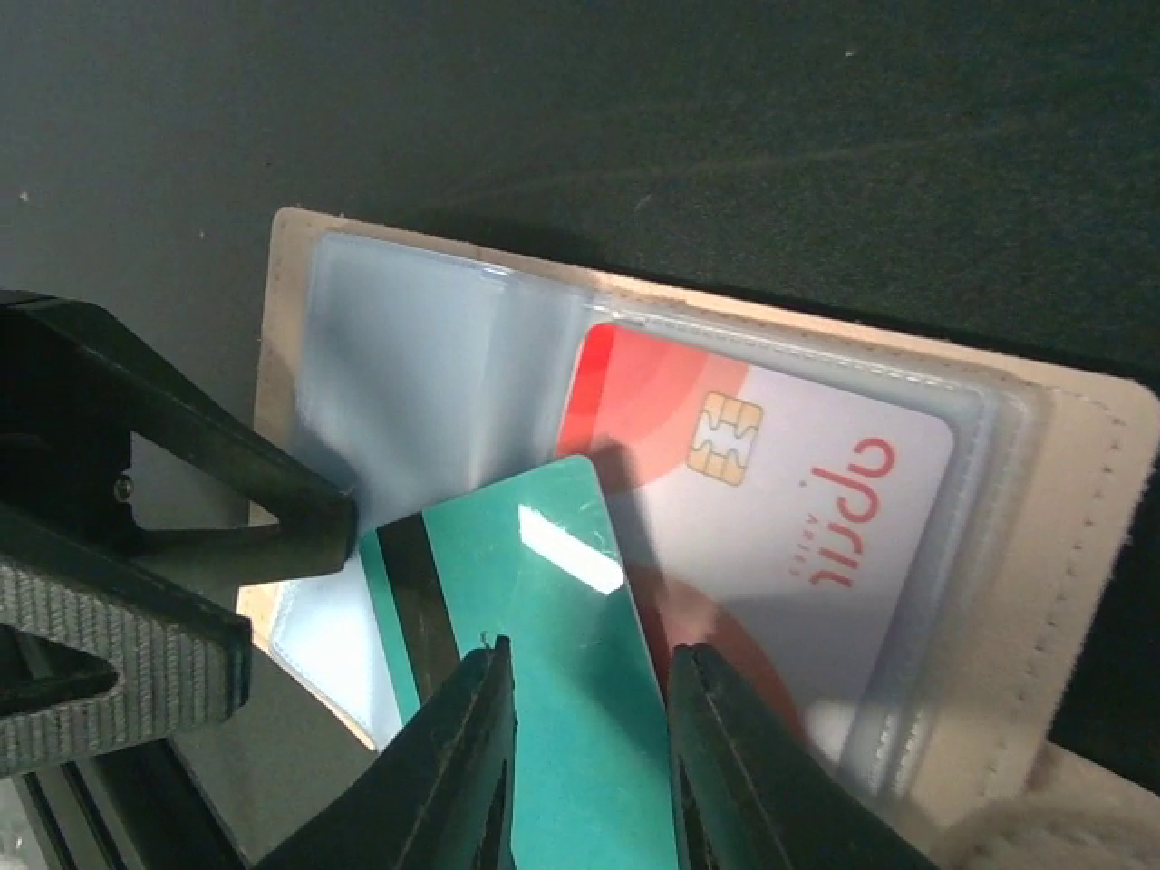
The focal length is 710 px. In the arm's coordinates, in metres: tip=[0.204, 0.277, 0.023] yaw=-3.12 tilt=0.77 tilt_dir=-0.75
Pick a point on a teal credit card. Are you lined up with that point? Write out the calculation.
Teal credit card: at (517, 560)
Going straight down, the gripper lands at: (620, 672)
Offset right in the image ≈ -0.018 m
Offset up in the image ≈ 0.014 m
Image right, in the arm's axes = (cos(yaw), sin(yaw)) = (cos(-3.12), sin(-3.12)) = (-1.000, -0.022)
Image up, in the arm's axes = (-sin(yaw), cos(yaw)) = (0.022, -1.000)
Move = offset right × image right + offset up × image up = -0.018 × (-1.000, -0.022) + 0.014 × (0.022, -1.000) = (0.018, -0.014) m
New position = tip + move = (0.204, 0.277) + (0.018, -0.014) = (0.222, 0.263) m
Length of the move = √(0.018² + (-0.014)²) = 0.023 m
Lined up (within 0.02 m)? 0.023 ≥ 0.02, so no
